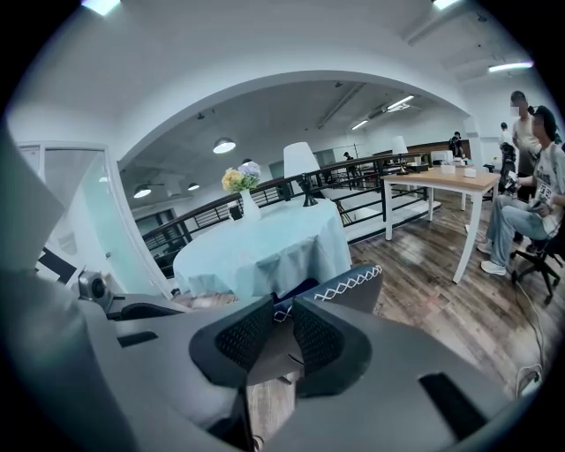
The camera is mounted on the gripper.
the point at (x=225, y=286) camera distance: 0.351 meters
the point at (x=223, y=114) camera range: 2.645 meters
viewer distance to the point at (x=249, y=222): 0.801 meters
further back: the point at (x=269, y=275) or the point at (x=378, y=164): the point at (x=378, y=164)
